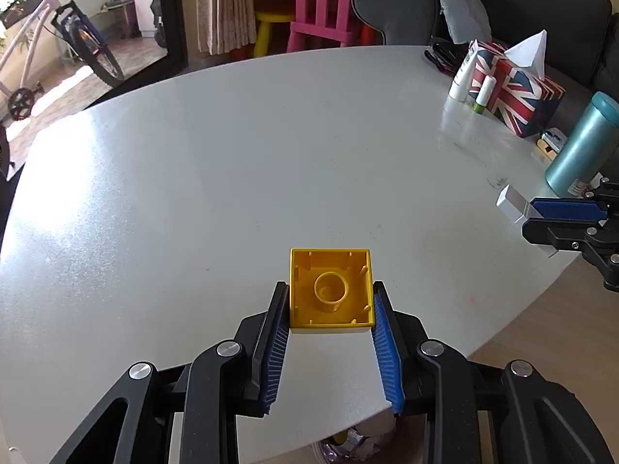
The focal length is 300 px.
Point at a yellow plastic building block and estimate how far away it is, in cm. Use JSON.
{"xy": [330, 285], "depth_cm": 11.5}
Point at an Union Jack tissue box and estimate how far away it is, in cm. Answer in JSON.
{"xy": [524, 101], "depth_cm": 37.2}
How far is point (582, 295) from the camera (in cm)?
74.7
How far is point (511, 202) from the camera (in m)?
0.171
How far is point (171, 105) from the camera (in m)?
0.376
